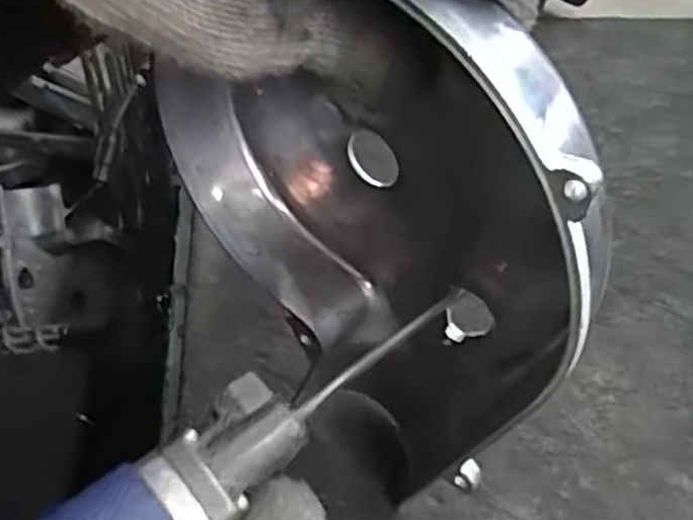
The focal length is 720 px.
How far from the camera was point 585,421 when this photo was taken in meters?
0.32

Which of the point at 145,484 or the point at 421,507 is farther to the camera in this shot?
the point at 421,507

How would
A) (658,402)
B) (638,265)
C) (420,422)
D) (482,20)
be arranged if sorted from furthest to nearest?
(638,265)
(658,402)
(420,422)
(482,20)

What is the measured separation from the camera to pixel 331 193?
0.25 metres

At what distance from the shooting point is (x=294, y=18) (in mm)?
159

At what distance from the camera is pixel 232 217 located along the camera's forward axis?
0.26 metres

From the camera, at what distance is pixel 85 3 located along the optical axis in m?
0.15

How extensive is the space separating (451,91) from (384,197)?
0.06 meters

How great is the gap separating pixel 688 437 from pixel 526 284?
0.510 feet

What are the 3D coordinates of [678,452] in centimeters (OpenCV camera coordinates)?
(14.5, 8.3, 30.7)

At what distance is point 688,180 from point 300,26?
33.9 cm

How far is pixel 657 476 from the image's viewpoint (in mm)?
301

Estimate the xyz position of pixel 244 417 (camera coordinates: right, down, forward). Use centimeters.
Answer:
(-2.6, 4.1, 19.1)

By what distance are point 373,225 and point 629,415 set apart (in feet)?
0.53

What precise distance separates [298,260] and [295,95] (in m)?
0.06

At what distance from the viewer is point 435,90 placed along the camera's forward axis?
18.1 centimetres

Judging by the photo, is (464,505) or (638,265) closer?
(464,505)

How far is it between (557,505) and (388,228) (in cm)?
14.0

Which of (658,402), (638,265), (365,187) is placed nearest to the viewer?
(365,187)

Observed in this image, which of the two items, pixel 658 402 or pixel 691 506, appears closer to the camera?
pixel 691 506

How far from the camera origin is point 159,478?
173mm

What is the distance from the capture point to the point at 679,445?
30.9 cm

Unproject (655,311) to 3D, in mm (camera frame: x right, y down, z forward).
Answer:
(156, 26, 353)
